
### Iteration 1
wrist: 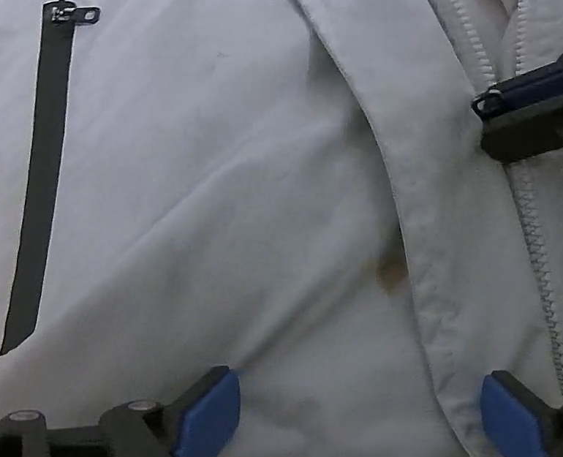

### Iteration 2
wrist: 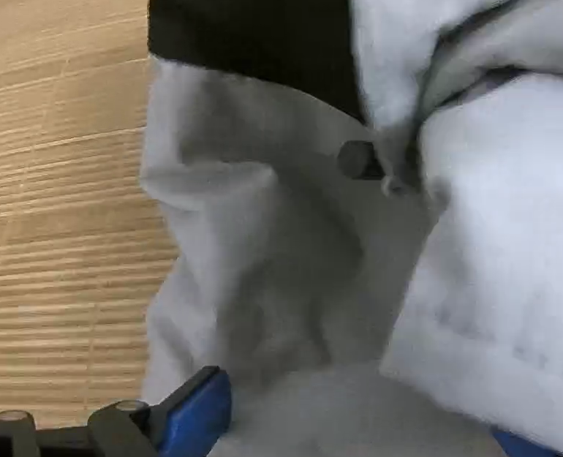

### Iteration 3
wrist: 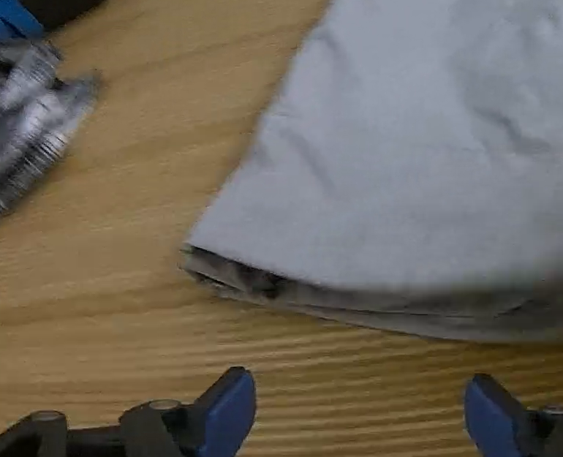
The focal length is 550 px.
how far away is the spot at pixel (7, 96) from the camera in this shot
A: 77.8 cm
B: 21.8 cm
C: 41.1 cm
C
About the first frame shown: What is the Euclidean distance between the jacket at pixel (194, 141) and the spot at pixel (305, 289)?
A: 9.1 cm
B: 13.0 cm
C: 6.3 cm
C
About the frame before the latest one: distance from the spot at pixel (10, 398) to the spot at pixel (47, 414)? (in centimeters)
1.9 cm.
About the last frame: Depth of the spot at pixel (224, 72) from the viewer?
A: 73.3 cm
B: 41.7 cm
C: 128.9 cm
B
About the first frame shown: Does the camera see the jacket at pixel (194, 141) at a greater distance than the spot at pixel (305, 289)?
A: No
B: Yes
B
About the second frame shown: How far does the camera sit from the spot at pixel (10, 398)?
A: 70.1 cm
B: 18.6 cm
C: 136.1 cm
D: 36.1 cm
B
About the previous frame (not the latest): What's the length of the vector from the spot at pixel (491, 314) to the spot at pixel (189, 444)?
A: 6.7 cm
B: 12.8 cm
A
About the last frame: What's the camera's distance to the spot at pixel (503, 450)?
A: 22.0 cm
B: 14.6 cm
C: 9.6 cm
C
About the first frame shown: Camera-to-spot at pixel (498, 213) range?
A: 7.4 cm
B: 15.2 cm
B
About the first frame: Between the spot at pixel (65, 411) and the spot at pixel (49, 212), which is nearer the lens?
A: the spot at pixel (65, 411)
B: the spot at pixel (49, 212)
A
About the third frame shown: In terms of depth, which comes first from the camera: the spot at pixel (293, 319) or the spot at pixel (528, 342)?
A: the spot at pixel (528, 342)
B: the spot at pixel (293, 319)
A
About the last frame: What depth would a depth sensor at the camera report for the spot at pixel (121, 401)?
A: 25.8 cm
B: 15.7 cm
A
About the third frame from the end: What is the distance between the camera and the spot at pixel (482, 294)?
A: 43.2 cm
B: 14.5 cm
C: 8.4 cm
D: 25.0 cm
B
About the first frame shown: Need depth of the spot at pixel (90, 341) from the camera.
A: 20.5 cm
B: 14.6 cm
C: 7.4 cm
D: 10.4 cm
B
